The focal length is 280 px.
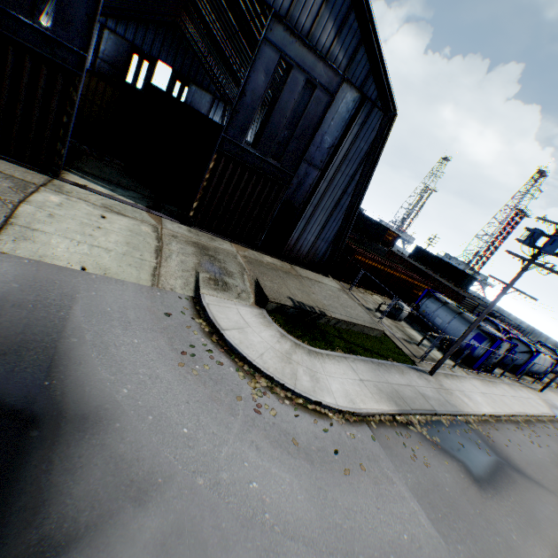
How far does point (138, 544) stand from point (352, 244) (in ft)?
79.9

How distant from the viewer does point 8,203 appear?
30.1 ft

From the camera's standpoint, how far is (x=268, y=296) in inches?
504

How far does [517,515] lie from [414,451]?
3.75 m

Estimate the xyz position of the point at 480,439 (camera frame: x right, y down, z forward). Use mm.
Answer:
(8865, 7062, 12454)

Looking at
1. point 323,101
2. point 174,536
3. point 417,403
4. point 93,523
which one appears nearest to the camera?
point 93,523

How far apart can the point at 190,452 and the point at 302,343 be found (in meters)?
6.52

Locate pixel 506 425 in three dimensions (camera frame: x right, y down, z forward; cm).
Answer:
(1227, 791, 1529)

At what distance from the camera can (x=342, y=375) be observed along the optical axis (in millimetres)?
10973

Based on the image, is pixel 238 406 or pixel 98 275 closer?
pixel 238 406

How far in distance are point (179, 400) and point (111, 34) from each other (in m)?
59.9

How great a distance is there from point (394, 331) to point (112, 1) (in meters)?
52.8

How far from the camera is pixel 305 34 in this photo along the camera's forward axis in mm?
13275

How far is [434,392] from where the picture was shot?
13.9m

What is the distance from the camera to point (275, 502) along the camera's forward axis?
5.79 metres

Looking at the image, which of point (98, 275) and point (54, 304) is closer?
point (54, 304)

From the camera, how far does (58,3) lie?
10.1 m

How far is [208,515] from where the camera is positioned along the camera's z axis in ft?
16.5

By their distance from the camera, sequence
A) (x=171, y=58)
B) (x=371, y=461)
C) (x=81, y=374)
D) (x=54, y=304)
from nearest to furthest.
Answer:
(x=81, y=374) → (x=54, y=304) → (x=371, y=461) → (x=171, y=58)

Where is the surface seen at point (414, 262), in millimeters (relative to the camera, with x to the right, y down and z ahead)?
(18726, -2272, 38925)

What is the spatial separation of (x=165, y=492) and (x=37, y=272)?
6975 mm

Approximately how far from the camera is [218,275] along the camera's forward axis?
12564 mm

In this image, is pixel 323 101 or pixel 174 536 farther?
pixel 323 101
